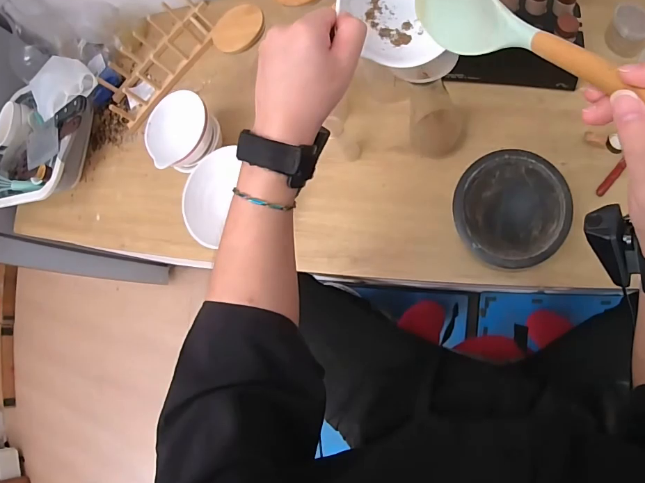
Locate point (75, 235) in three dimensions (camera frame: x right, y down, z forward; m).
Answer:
(-0.524, -0.005, 0.792)

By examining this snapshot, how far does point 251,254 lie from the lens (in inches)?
12.99

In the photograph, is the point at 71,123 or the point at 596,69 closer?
the point at 596,69

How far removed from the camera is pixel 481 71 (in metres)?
0.546

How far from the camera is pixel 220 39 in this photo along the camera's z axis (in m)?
0.579

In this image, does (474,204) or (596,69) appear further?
(474,204)

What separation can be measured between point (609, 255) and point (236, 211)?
287 mm

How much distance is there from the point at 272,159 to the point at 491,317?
3.057ft

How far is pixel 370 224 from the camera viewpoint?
58.7 cm

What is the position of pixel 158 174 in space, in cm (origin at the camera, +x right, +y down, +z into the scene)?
(-30.7, -11.8, 74.5)

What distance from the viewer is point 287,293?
1.183 ft

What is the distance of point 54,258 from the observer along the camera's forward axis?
1.483 metres

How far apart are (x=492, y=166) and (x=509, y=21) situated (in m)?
0.252

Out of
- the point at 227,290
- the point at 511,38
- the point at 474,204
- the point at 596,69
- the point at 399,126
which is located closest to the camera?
the point at 596,69

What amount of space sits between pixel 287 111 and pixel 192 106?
348 mm

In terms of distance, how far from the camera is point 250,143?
0.322 m

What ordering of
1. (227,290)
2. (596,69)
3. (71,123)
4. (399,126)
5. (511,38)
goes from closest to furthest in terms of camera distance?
(596,69), (511,38), (227,290), (399,126), (71,123)

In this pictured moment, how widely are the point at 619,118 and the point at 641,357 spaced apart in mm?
226

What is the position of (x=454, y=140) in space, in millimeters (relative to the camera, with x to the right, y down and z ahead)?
(176, -137, 544)

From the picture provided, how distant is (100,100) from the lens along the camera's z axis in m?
0.844

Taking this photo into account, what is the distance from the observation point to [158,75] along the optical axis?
2.609 ft

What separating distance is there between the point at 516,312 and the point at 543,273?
0.576m

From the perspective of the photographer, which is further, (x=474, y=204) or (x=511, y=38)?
(x=474, y=204)
